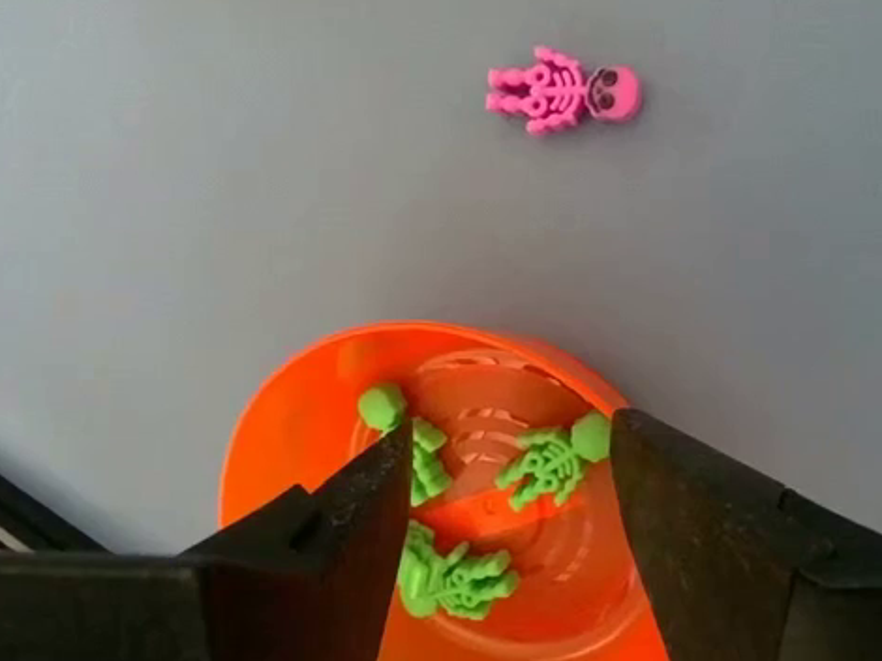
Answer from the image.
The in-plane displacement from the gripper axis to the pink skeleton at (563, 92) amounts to 2 cm to the right and 6 cm up.
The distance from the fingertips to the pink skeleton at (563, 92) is 8 cm.
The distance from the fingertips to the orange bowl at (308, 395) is 7 cm.
